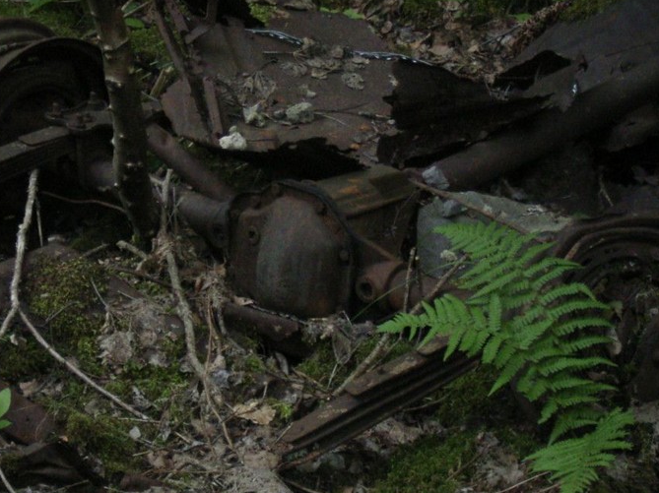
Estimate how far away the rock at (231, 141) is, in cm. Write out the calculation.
Endpoints: (217, 141), (247, 141)
True size ≈ 13.6 cm
Size in pixels = 247 - 217 = 30 px
Focal length ≈ 930 px
Distance from the camera = focal length × true size / size in pixels = 930 × 13.6 / 30 = 421.6 cm
